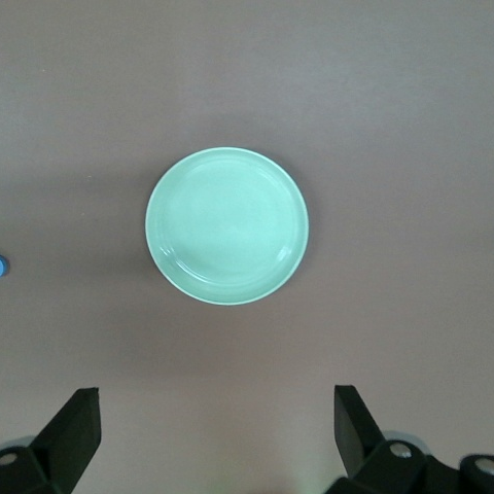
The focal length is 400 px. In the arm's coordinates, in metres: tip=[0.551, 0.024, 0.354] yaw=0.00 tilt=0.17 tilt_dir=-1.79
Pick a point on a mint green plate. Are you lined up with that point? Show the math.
Mint green plate: pixel (225, 221)
Where the gripper would land: (241, 219)
Offset right in the picture ≈ -0.020 m
Offset up in the picture ≈ -0.004 m
Picture right, in the arm's axes = (cos(yaw), sin(yaw)) = (cos(0.00), sin(0.00)) = (1.000, 0.000)
Picture up, in the arm's axes = (-sin(yaw), cos(yaw)) = (0.000, 1.000)
Move = offset right × picture right + offset up × picture up = -0.020 × (1.000, 0.000) + (-0.004) × (0.000, 1.000) = (-0.020, -0.004) m
Goal = tip + move = (0.551, 0.024) + (-0.020, -0.004) = (0.531, 0.020) m
Length of the move = √((-0.020)² + (-0.004)²) = 0.02040 m
Lined up (within 0.02 m)? 0.02040 ≥ 0.02, so no
